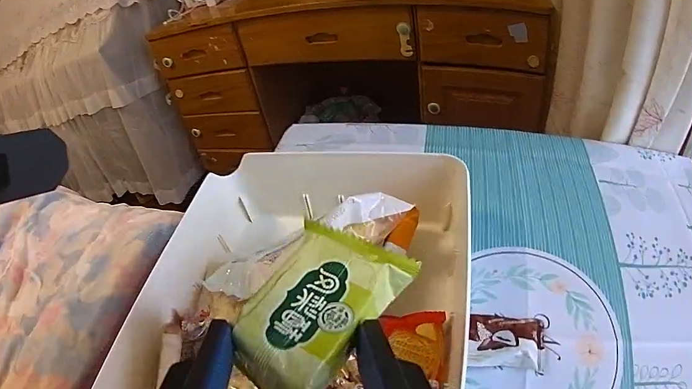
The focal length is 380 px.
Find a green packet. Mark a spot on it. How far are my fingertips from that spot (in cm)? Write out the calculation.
Where the fingertips would meet: at (297, 335), depth: about 12.9 cm
Green packet: at (294, 330), depth: about 11.5 cm
Forward = object depth - fingertip depth = 11.5 - 12.9 = -1.4 cm
Right of the fingertips: about -0.1 cm
Down from the fingertips: about -0.5 cm
Distance = sqrt(forward^2 + right^2 + down^2) = sqrt((-1.4)^2 + (-0.1)^2 + (-0.5)^2) = 1.5 cm
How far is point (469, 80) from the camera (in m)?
0.831
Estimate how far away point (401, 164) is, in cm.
33.1
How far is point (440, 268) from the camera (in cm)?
32.9
